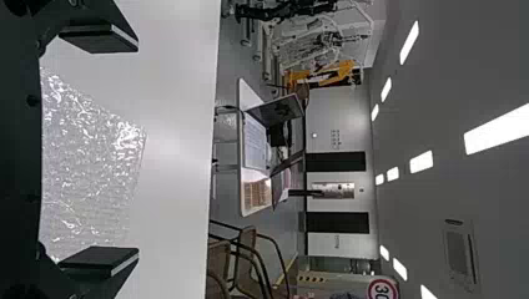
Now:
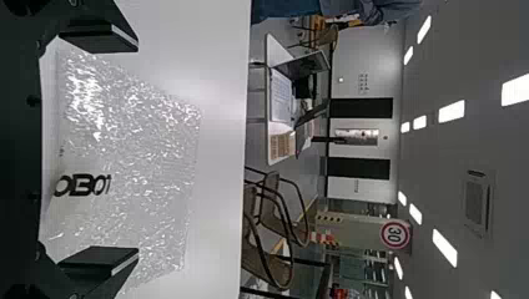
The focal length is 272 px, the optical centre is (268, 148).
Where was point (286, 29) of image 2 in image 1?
[260, 84]
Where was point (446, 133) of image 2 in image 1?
[419, 183]
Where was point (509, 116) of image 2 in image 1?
[476, 163]
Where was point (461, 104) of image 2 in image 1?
[428, 154]
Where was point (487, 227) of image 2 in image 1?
[474, 279]
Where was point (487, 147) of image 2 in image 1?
[460, 195]
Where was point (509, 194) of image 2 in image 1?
[490, 243]
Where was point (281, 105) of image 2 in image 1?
[255, 150]
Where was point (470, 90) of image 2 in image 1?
[436, 140]
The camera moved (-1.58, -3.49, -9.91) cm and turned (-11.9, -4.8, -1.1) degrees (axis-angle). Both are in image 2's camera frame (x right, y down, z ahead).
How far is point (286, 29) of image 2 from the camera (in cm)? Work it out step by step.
In image 1: (260, 84)
Lens distortion: small
Without the rotation = (260, 84) rotated by (11.9, 4.8, 1.1) degrees = (285, 20)
Shift in y = 20 - 29 = -9 px, too small to triangulate
Estimated depth ≈ 418.8 cm
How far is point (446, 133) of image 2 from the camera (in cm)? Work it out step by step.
In image 1: (419, 183)
Lens distortion: small
Without the rotation = (419, 183) rotated by (11.9, 4.8, 1.1) degrees = (449, 130)
Shift in x = 449 - 446 = 3 px, too small to triangulate
Estimated depth ≈ 486.5 cm
